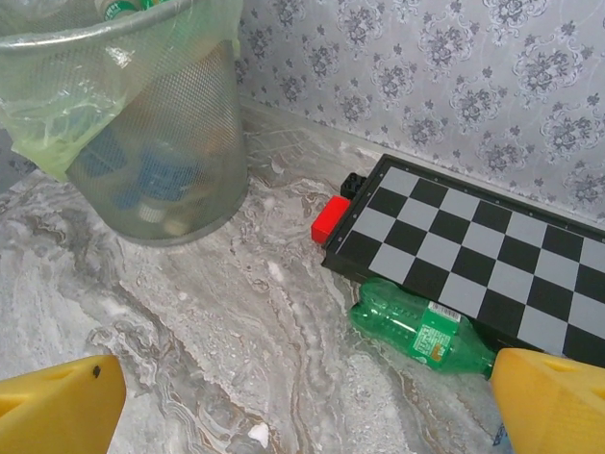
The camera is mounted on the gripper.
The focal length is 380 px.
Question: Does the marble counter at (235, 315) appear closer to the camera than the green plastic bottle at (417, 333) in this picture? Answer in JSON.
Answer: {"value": false}

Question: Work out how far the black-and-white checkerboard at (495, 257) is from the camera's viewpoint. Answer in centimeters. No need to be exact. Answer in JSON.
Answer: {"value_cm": 41}

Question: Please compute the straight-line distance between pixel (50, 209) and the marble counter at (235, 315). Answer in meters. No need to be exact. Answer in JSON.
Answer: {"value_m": 0.33}

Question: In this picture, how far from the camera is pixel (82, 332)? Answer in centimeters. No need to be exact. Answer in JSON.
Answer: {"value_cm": 42}

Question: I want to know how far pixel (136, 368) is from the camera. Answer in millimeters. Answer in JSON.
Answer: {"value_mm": 397}

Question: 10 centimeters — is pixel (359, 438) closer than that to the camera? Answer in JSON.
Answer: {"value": false}

